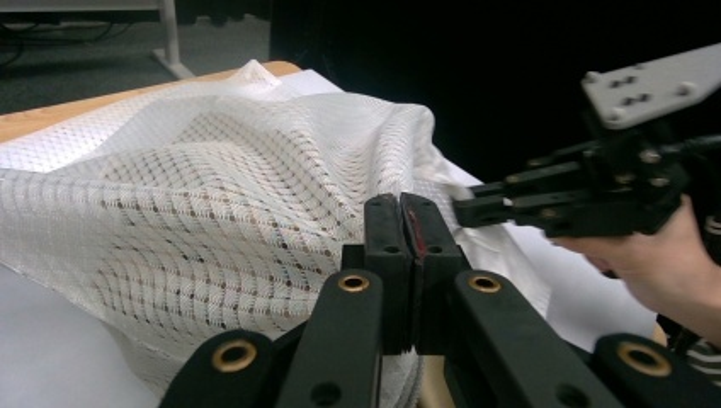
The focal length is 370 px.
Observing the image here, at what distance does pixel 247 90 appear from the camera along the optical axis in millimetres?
437

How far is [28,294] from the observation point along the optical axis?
0.23 metres

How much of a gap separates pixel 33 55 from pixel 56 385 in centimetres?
187.5

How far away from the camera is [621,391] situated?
52 millimetres

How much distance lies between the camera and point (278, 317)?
12.4 cm

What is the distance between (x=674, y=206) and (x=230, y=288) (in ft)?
0.79

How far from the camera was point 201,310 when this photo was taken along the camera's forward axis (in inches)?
4.96

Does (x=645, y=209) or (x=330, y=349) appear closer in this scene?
(x=330, y=349)

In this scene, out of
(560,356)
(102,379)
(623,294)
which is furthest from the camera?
(623,294)

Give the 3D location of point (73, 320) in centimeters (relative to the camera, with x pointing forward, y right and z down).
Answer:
(22.4, -17.6, 7.1)

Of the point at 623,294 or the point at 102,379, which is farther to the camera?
the point at 623,294

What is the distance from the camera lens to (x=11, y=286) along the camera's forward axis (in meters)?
0.23

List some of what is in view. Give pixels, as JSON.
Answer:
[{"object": "mesh", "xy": [213, 194]}]

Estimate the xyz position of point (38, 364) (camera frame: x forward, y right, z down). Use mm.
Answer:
(205, -180, 90)

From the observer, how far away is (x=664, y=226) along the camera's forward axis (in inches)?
8.66

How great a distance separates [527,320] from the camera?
2.42 inches

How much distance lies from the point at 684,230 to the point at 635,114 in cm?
8.1

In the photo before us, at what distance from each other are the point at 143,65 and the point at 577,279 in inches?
74.65
